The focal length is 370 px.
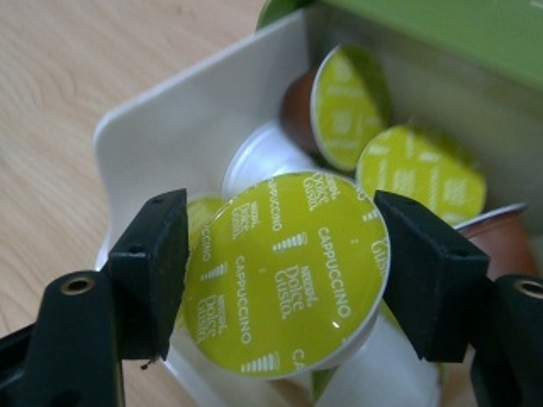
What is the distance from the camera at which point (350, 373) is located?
121 millimetres

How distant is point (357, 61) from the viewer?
0.537 feet

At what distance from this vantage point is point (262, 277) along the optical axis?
0.272ft

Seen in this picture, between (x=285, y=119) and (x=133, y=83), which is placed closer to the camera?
(x=285, y=119)

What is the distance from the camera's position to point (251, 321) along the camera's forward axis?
7.8 centimetres

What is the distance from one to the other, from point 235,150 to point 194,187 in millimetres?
27

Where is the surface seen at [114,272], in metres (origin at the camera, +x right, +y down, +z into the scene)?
(-0.029, 0.013, 0.066)

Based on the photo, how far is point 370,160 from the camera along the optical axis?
166mm

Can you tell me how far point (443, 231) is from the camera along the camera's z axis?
7.8cm

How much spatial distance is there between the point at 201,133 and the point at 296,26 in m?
0.06

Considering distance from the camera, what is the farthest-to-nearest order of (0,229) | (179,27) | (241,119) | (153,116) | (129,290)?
(179,27), (0,229), (241,119), (153,116), (129,290)

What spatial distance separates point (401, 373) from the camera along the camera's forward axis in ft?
0.41

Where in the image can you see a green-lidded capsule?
(287,268)

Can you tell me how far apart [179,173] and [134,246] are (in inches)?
3.34

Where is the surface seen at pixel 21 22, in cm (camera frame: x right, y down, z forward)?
(-24.1, -17.4, 33.3)

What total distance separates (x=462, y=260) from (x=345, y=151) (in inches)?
3.98

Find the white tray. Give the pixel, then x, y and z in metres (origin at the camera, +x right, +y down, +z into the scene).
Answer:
(163, 134), at (-0.039, -0.025, 0.130)

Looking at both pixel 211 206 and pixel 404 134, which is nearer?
pixel 211 206

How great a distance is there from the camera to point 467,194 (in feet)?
0.54
